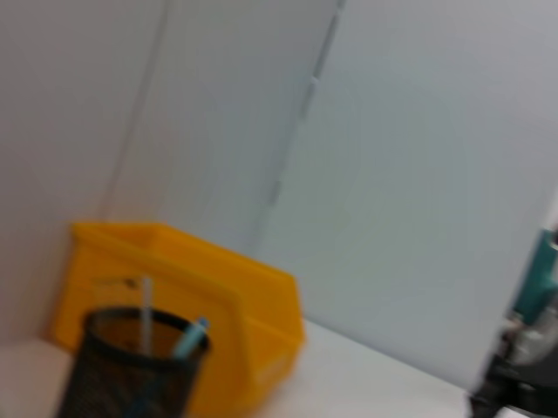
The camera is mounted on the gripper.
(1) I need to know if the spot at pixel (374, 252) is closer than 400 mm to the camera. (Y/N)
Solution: N
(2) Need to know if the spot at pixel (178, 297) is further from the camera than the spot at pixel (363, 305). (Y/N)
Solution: N
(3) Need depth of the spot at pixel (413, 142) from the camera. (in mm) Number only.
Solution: 815
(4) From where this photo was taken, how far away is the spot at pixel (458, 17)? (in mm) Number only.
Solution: 789
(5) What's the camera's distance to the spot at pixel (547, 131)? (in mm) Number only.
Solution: 751
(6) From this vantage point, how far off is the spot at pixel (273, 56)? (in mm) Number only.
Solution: 721
